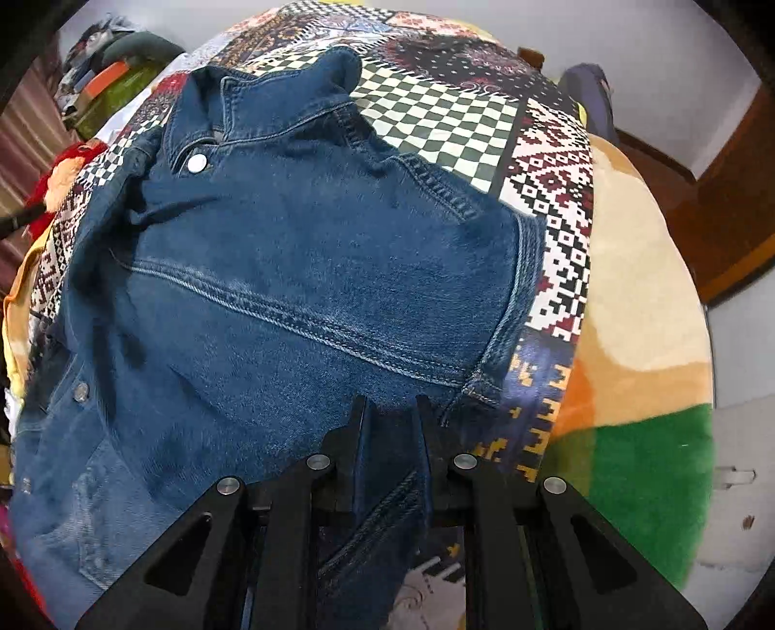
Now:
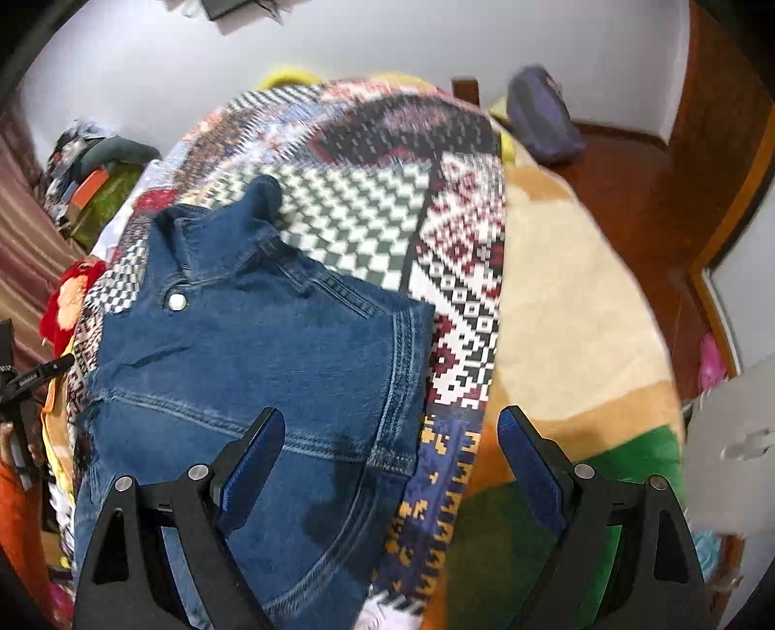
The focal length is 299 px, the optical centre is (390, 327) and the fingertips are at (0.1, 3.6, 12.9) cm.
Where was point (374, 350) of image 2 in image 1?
[489, 251]
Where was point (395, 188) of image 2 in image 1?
[481, 109]
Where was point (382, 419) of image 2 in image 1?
[494, 336]
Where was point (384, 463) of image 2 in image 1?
[480, 392]
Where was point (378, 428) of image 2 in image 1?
[487, 347]
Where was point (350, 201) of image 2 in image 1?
[430, 105]
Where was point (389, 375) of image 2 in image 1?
[510, 284]
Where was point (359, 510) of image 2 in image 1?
[441, 447]
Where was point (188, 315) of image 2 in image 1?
[209, 178]
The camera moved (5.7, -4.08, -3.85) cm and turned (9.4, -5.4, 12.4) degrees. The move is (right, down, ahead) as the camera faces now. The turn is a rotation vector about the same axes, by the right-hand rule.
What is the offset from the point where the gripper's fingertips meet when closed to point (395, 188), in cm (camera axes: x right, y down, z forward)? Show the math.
In image 1: (481, 109)
Lens distortion: too large to triangulate
Estimated depth: about 26.9 cm
Right of the camera: about 0.5 cm
Down from the camera: about -13.5 cm
From the fingertips = (right, down, depth) - fingertips = (0.5, -13.5, 26.9) - (0.1, 3.6, 12.9) = (0.4, -17.1, 14.0) cm
If I closed now, would that point be between the fingertips? no
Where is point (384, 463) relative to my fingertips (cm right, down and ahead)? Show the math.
In image 1: (480, 392)
Lens distortion: small
Corrected for the turn = (480, 392) rotated by (-9.4, 5.4, -12.4) degrees = (535, 423)
Disparity in x = 535 - 384 = 151 px
Pixels from centre = 535 - 390 = 145 px
Depth = (focal length * move right - pixels from centre * move ahead) / disparity = (299 * 5.7 - 145 * (-3.85)) / 151 = (1704.3 - (-558.25)) / 151 = 2262.55 / 151 = 15.0 cm
Right of the camera: about -0.3 cm
Down from the camera: about 7.4 cm
From the fingertips = (right, down, depth) - fingertips = (-0.3, 7.4, 15.0) - (0.1, 3.6, 12.9) = (-0.4, 3.8, 2.1) cm
If I closed now, would that point be between the fingertips? no
